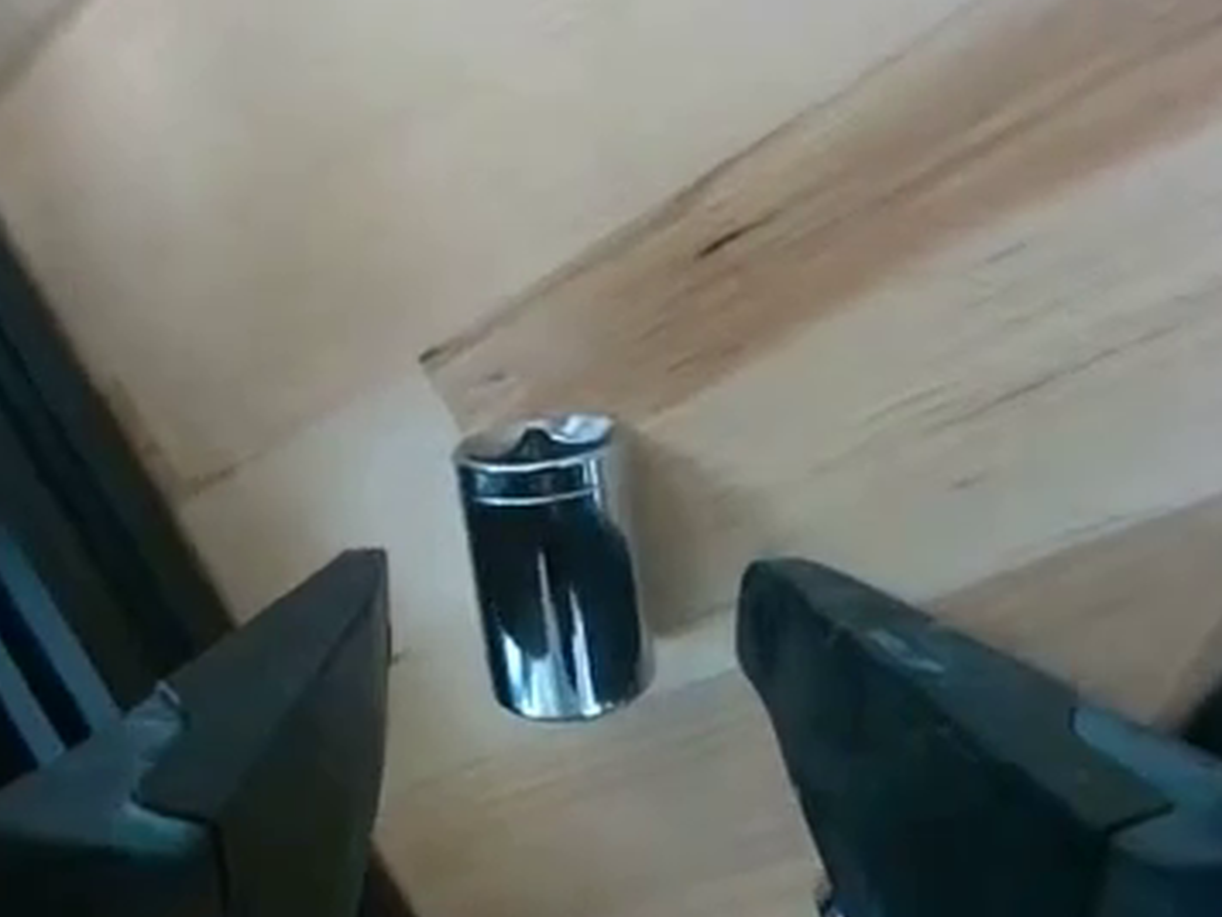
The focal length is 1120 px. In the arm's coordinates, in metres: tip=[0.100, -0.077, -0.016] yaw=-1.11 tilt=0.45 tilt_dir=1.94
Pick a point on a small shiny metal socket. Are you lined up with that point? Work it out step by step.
Small shiny metal socket: pixel (554, 571)
Where the gripper would land: (586, 596)
Error right in the picture ≈ 0.000 m
Error up in the picture ≈ 0.007 m
Picture right, in the arm's axes = (cos(yaw), sin(yaw)) = (cos(-1.11), sin(-1.11)) = (0.445, -0.896)
Picture up, in the arm's axes = (-sin(yaw), cos(yaw)) = (0.896, 0.445)
Move = error right · picture right + error up · picture up = 0.000 · (0.445, -0.896) + 0.007 · (0.896, 0.445) = (0.006, 0.003) m
New position = tip + move = (0.100, -0.077) + (0.006, 0.003) = (0.106, -0.074) m
Distance to move = √(0.006² + 0.003²) = 0.007 m
Lined up (within 0.02 m)? 0.007 < 0.02, so yes
